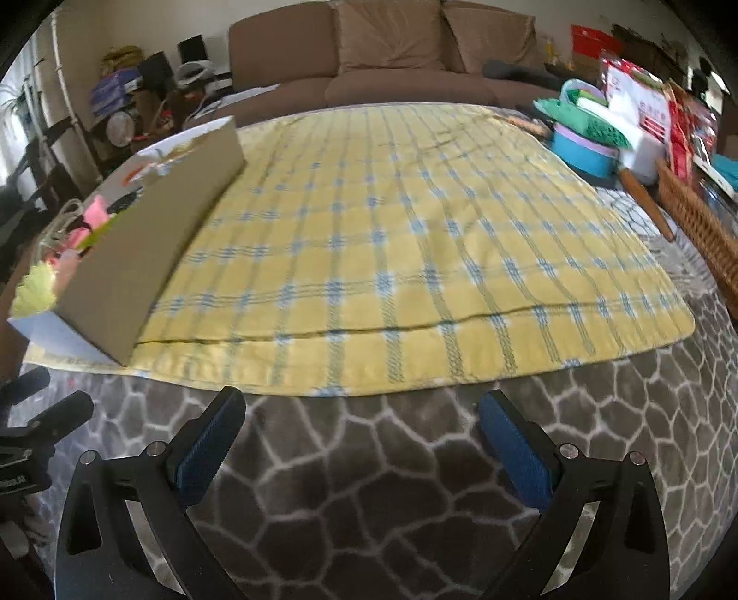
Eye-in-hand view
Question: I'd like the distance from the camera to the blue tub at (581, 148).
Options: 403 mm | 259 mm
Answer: 259 mm

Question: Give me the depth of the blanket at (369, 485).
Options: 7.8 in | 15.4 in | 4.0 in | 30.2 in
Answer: 4.0 in

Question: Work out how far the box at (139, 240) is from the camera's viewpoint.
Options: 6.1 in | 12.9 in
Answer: 6.1 in

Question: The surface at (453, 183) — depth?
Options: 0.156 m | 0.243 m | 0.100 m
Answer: 0.243 m

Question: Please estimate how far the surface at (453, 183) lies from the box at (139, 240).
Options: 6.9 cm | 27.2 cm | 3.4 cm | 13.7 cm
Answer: 27.2 cm

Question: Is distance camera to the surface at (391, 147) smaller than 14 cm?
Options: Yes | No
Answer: No

